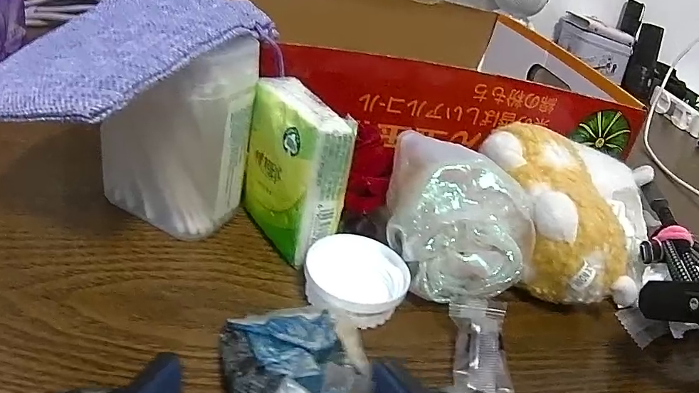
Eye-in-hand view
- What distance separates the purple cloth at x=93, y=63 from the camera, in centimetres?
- Around 17.3 centimetres
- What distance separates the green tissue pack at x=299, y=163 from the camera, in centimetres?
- Around 19.3 centimetres
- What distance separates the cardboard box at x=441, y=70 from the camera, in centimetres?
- Around 25.5 centimetres
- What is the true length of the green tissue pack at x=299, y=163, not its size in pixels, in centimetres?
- Around 6.8 centimetres
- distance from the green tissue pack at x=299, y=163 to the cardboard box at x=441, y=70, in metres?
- Around 0.114 metres
